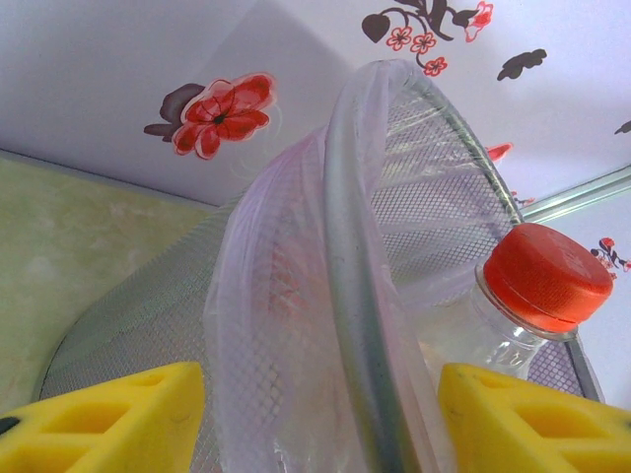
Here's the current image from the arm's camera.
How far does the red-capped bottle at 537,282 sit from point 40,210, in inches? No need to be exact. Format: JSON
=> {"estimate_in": 13}
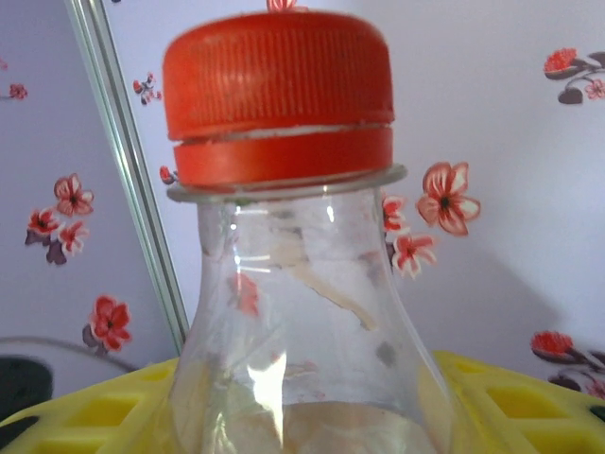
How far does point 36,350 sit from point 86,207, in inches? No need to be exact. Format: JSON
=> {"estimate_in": 9}
